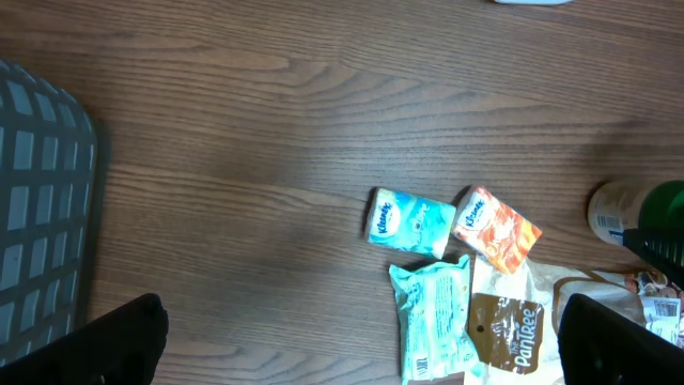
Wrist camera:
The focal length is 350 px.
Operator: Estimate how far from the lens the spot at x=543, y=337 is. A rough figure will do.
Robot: Roughly 33 centimetres from the viewpoint.
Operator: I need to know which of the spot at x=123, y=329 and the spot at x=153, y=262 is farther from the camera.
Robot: The more distant is the spot at x=153, y=262.
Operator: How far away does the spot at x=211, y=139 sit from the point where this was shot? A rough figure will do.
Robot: Roughly 33 centimetres from the viewpoint.
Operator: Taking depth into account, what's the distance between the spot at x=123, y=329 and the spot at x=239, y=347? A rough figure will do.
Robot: About 30 centimetres.
